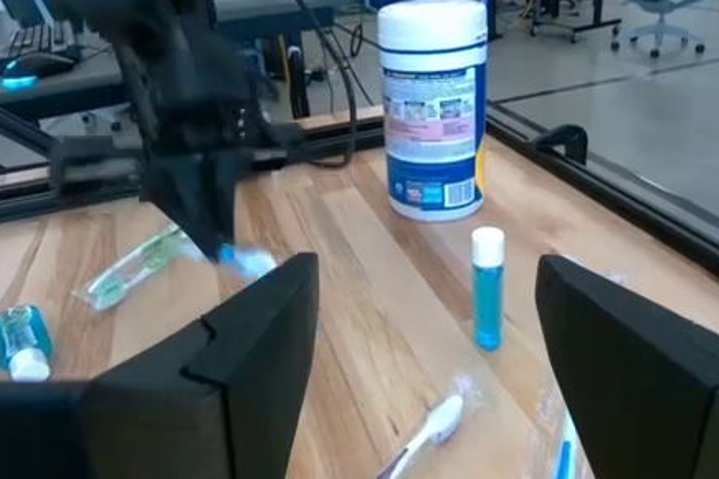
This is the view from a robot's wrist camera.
the toothbrush @ (445,418) vertical misalignment, end effector frame = down: 0.20 m
the toothbrush @ (445,418) side-to-side offset from the gripper axis = right: 0.03 m
forward gripper travel left to the toothbrush @ (445,418) = 0.16 m
